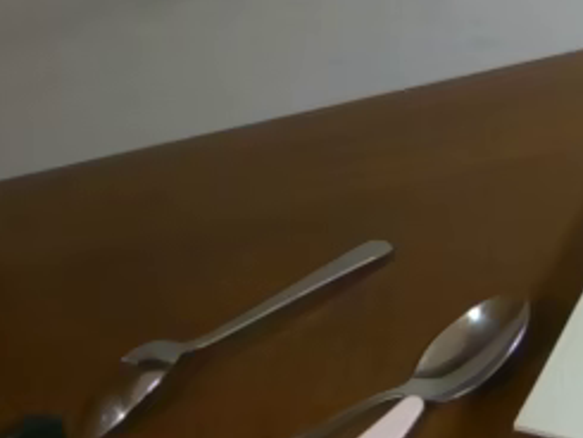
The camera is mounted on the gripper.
camera-to-spot at (x=510, y=253) distance	0.40 m
camera-to-spot at (x=89, y=134) distance	0.72 m
camera-to-spot at (x=67, y=51) distance	0.68 m
camera-to-spot at (x=391, y=39) distance	0.61 m
camera-to-spot at (x=439, y=220) distance	0.45 m
camera-to-spot at (x=474, y=98) distance	0.56 m
the spot at (x=500, y=420) observed depth	0.31 m
the spot at (x=439, y=220)–the spot at (x=474, y=98) distance	0.16 m
